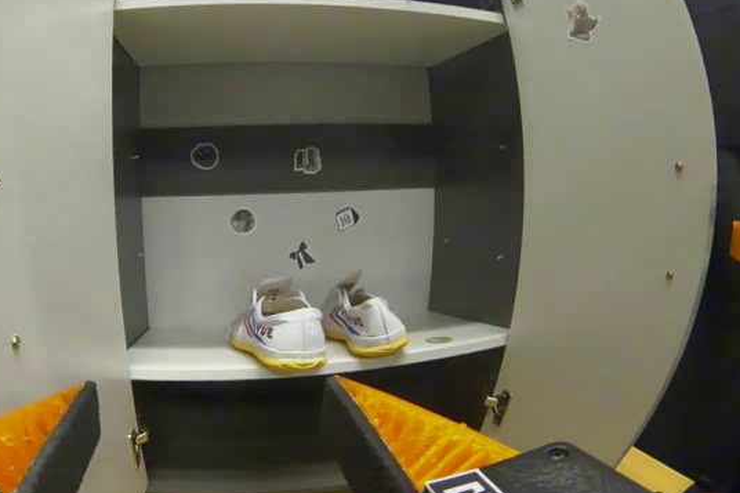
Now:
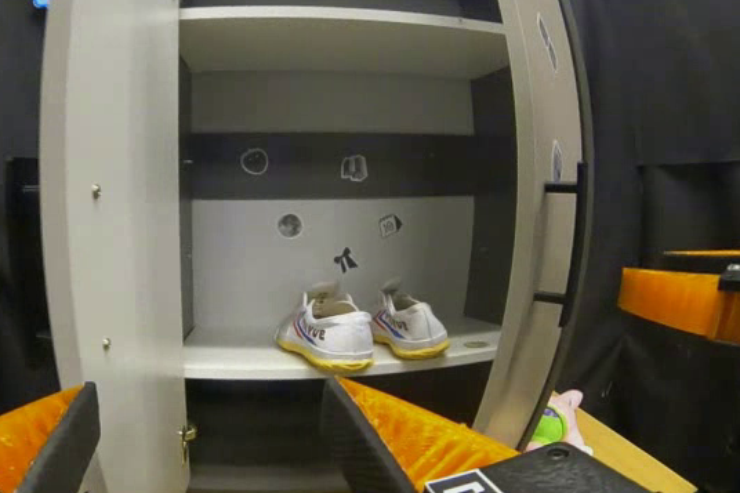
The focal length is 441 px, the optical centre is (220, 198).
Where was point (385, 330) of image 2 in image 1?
[341, 327]
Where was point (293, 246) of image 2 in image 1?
[246, 242]
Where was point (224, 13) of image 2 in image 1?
[164, 2]
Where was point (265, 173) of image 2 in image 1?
[216, 168]
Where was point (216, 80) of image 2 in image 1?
[163, 74]
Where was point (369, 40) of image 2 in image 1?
[316, 27]
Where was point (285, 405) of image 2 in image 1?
[245, 406]
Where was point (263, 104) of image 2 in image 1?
[211, 97]
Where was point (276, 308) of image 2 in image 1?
[230, 307]
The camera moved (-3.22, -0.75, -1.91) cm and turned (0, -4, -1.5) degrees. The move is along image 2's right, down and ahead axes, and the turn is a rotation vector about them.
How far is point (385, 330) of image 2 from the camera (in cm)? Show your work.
Same point in image 1: (341, 327)
Lens distortion: too large to triangulate
Depth ≈ 53.0 cm
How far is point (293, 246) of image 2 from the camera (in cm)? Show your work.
Same point in image 1: (246, 242)
Lens distortion: too large to triangulate
Depth ≈ 73.5 cm
